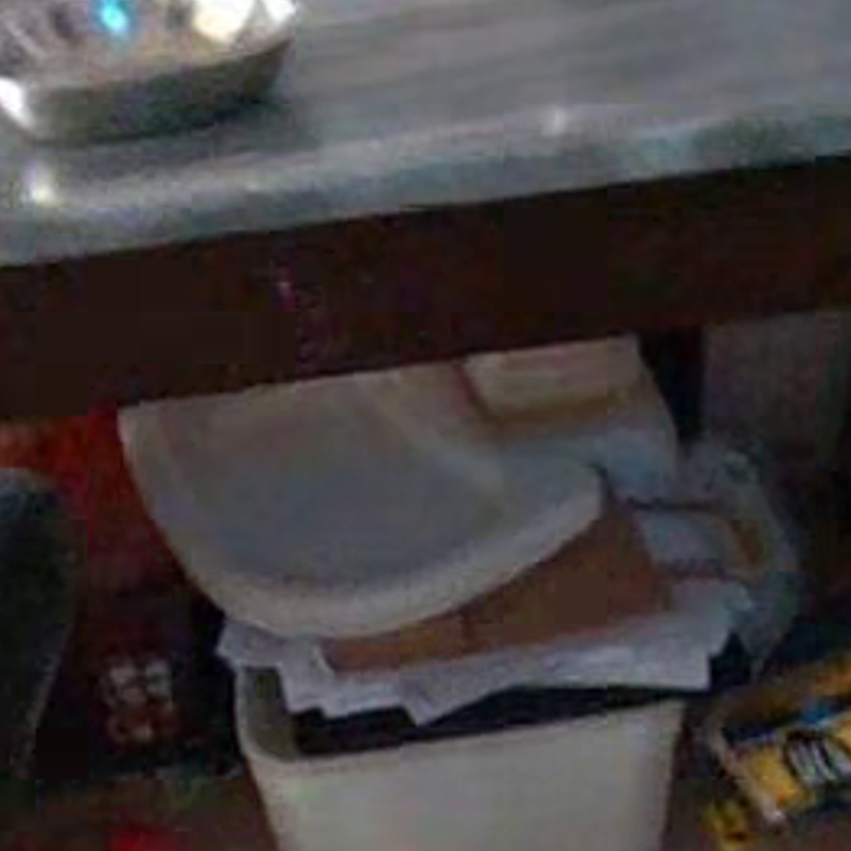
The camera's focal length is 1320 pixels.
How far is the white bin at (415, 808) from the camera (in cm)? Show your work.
Actual size: about 30.7 cm
Edge pixels: (259, 797), (664, 826)
Size in the image = sqrt((664 - 259)^2 + (826 - 797)^2) = 406 px
Depth = focal length * actual size / size in the image = 1320 * 30.7 / 406 = 99.8 cm
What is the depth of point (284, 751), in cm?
91.2
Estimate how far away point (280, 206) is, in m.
0.42
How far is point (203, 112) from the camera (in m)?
0.45
